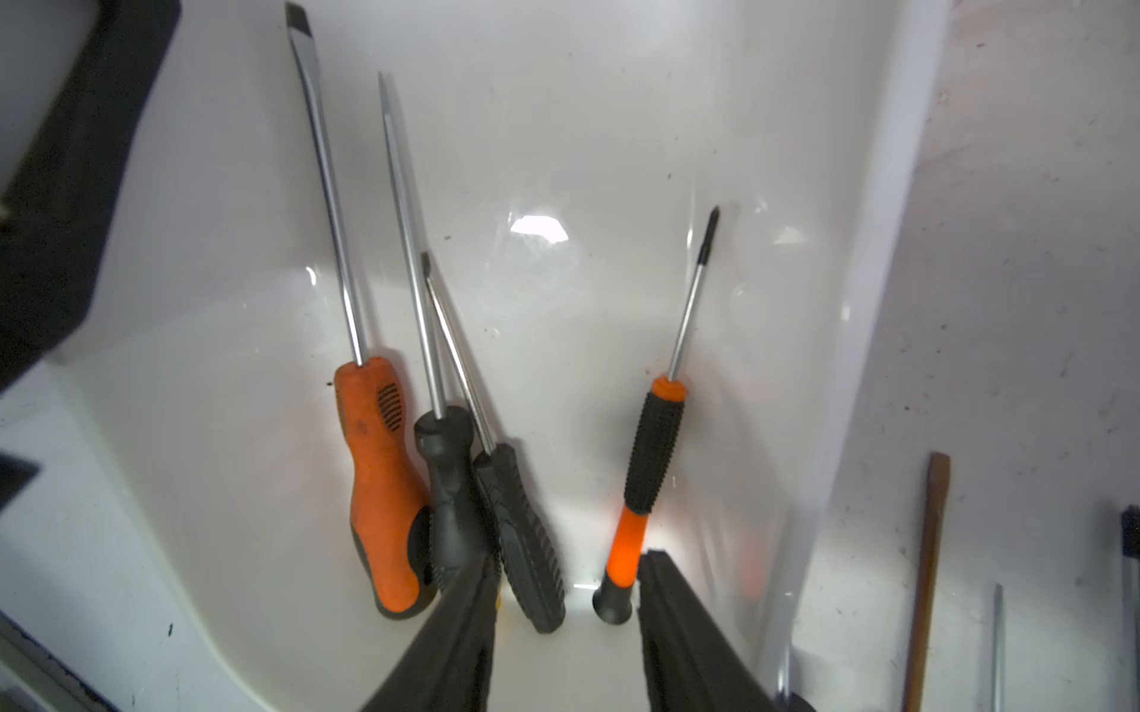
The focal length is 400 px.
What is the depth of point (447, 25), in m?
0.111
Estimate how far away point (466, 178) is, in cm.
12.4
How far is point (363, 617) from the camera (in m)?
0.159
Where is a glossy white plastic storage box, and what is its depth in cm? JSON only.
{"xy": [591, 120], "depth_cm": 11.6}
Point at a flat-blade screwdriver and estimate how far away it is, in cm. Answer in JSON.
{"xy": [662, 409], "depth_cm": 12.8}
